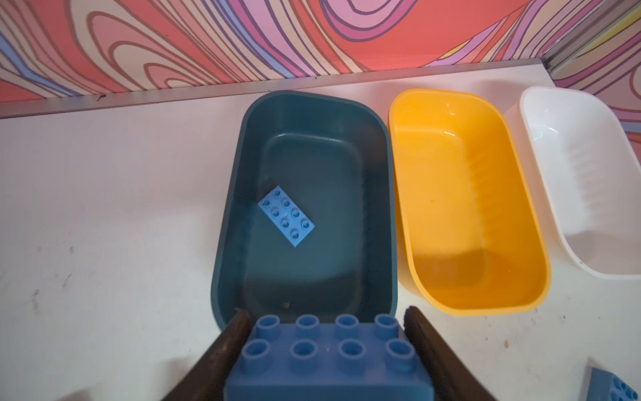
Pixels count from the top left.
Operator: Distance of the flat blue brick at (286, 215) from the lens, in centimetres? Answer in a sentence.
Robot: From the viewpoint of this photo, the flat blue brick at (286, 215) is 25.3 centimetres away.
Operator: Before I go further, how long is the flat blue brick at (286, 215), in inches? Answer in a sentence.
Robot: From one end to the other, the flat blue brick at (286, 215) is roughly 2.5 inches.
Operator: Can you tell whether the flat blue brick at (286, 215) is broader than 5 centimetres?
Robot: No.
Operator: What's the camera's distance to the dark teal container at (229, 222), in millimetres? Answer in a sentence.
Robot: Seen from the camera, the dark teal container at (229, 222) lies at a depth of 205 millimetres.
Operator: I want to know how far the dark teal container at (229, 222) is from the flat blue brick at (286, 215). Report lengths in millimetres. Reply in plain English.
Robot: Straight-line distance, the dark teal container at (229, 222) to the flat blue brick at (286, 215): 66 millimetres.
